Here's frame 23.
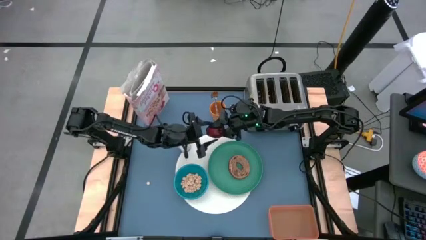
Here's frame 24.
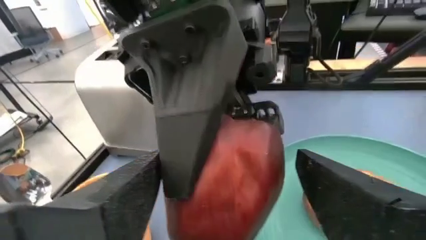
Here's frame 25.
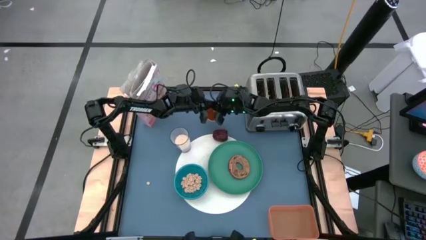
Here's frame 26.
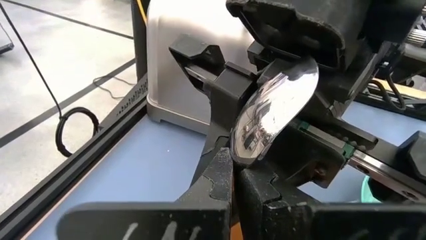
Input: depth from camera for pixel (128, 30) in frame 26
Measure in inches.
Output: 111.3 inches
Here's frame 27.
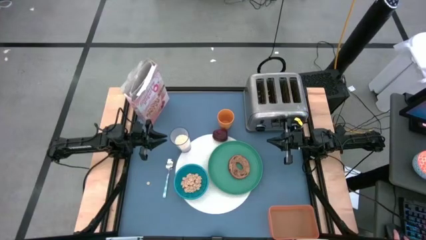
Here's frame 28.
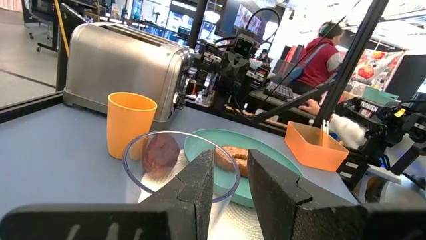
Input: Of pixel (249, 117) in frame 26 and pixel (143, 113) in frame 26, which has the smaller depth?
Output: pixel (249, 117) in frame 26
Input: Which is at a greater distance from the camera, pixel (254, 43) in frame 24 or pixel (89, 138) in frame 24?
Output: pixel (89, 138) in frame 24
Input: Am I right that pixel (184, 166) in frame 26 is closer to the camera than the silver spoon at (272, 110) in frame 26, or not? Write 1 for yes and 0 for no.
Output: 0
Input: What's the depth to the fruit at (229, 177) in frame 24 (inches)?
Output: 3.6 inches
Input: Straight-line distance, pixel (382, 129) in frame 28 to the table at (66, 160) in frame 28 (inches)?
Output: 36.8 inches
